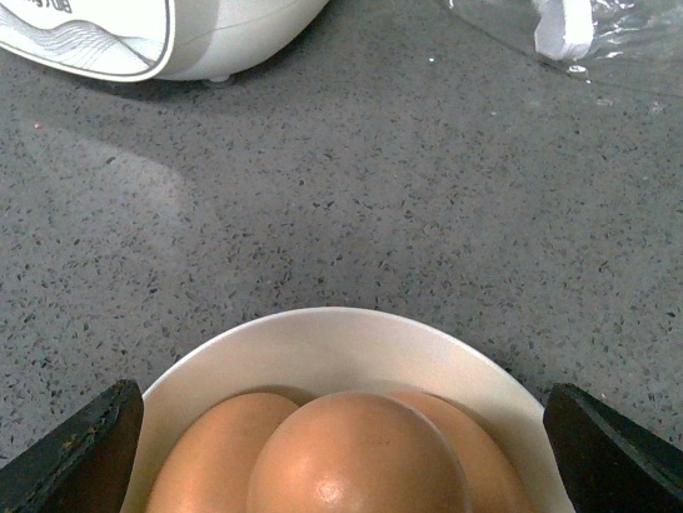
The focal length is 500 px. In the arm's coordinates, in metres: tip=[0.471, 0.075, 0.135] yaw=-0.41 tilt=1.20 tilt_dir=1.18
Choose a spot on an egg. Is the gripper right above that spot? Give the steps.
Egg: pixel (358, 488)
Spot straight below the gripper: (324, 497)
Offset right in the image ≈ 0.003 m
Offset up in the image ≈ -0.022 m
Image right, in the arm's axes = (cos(yaw), sin(yaw)) = (cos(-0.41), sin(-0.41)) = (0.917, -0.399)
Image up, in the arm's axes = (-sin(yaw), cos(yaw)) = (0.399, 0.917)
Move = offset right · image right + offset up · image up = 0.003 · (0.917, -0.399) + (-0.022) · (0.399, 0.917) = (-0.006, -0.021) m
New position = tip + move = (0.471, 0.075) + (-0.006, -0.021) = (0.465, 0.054) m
Distance to move = √((-0.006)² + (-0.021)²) = 0.022 m
Lined up (within 0.02 m)? 0.022 ≥ 0.02, so no
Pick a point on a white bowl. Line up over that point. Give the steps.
White bowl: pixel (302, 354)
Spot straight below the gripper: (324, 497)
Offset right in the image ≈ -0.006 m
Offset up in the image ≈ 0.027 m
Image right, in the arm's axes = (cos(yaw), sin(yaw)) = (cos(-0.41), sin(-0.41)) = (0.917, -0.399)
Image up, in the arm's axes = (-sin(yaw), cos(yaw)) = (0.399, 0.917)
Move = offset right · image right + offset up · image up = -0.006 · (0.917, -0.399) + 0.027 · (0.399, 0.917) = (0.005, 0.027) m
New position = tip + move = (0.471, 0.075) + (0.005, 0.027) = (0.476, 0.102) m
Distance to move = √(0.005² + 0.027²) = 0.027 m
Lined up to begin with (within 0.02 m)? 0.027 ≥ 0.02, so no
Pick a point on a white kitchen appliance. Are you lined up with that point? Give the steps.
White kitchen appliance: pixel (113, 29)
Spot straight below the gripper: (324, 497)
Offset right in the image ≈ -0.089 m
Offset up in the image ≈ 0.177 m
Image right, in the arm's axes = (cos(yaw), sin(yaw)) = (cos(-0.41), sin(-0.41)) = (0.917, -0.399)
Image up, in the arm's axes = (-sin(yaw), cos(yaw)) = (0.399, 0.917)
Move = offset right · image right + offset up · image up = -0.089 · (0.917, -0.399) + 0.177 · (0.399, 0.917) = (-0.011, 0.198) m
New position = tip + move = (0.471, 0.075) + (-0.011, 0.198) = (0.460, 0.273) m
Distance to move = √((-0.011)² + 0.198²) = 0.198 m
Lined up (within 0.02 m)? 0.198 ≥ 0.02, so no
